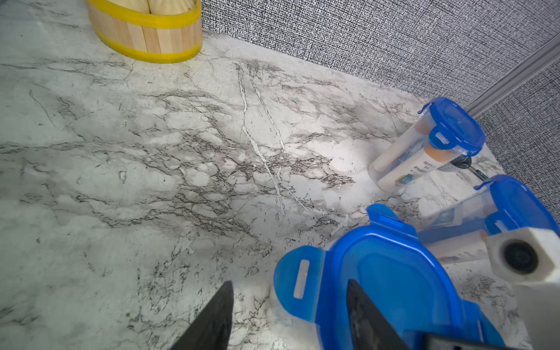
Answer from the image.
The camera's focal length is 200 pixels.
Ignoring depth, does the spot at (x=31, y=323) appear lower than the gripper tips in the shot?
yes
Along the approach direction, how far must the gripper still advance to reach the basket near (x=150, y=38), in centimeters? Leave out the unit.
28.1
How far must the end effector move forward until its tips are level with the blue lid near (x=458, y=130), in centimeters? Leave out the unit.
18.3
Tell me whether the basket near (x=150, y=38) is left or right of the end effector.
left
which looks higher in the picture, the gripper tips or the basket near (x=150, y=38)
the basket near (x=150, y=38)
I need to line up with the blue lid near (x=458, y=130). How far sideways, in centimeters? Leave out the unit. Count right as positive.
21.6
